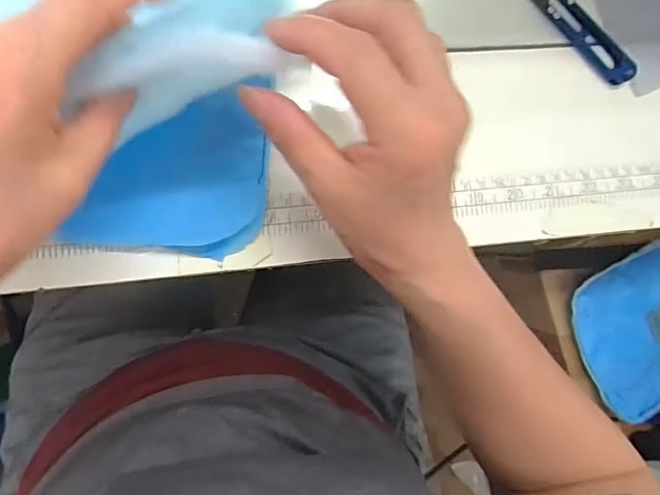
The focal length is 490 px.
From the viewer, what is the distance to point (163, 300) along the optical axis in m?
0.425

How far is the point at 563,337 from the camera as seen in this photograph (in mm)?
611

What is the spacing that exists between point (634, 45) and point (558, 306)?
32.9 centimetres

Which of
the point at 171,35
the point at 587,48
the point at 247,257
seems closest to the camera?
the point at 171,35

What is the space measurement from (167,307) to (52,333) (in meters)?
0.099

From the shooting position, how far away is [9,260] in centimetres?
14.8

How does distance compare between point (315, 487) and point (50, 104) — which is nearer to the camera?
point (50, 104)

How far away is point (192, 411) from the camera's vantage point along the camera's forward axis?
30.7 cm

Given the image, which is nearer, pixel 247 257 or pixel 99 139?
pixel 99 139

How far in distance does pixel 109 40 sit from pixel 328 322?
1.308ft

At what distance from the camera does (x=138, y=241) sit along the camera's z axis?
25.7 centimetres

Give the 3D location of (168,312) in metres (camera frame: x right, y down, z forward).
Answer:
(-0.149, 0.058, 0.431)

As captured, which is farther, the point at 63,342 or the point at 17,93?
the point at 63,342

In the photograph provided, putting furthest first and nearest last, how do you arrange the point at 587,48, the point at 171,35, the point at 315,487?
the point at 587,48 → the point at 315,487 → the point at 171,35

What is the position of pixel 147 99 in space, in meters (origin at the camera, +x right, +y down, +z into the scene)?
(-0.081, -0.065, 0.201)

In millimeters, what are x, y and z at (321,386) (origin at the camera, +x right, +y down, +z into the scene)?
(-9, 107, 388)

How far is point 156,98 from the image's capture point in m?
0.205

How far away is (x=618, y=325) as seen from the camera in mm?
621

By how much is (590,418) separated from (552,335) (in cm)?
32.4

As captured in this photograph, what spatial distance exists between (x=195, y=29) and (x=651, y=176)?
30.8 centimetres

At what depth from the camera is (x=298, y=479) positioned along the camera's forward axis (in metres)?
0.235

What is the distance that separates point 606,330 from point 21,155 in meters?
0.637

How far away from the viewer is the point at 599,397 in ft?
2.009
